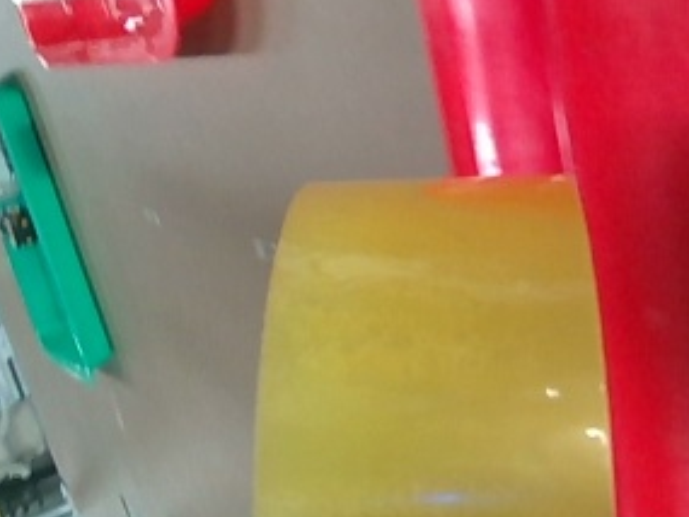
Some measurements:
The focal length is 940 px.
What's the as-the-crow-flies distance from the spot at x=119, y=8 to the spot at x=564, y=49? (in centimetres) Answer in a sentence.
The straight-line distance between the spot at x=119, y=8 and the spot at x=564, y=49 is 42.4 cm.
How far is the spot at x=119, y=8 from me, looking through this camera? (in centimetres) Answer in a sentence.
The depth of the spot at x=119, y=8 is 62.4 cm.
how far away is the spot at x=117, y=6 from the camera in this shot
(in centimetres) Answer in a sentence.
The spot at x=117, y=6 has a depth from the camera of 62.7 cm.
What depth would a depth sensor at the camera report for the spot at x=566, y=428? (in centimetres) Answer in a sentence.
The spot at x=566, y=428 has a depth from the camera of 12.5 cm.
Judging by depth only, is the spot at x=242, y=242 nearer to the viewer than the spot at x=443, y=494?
nope
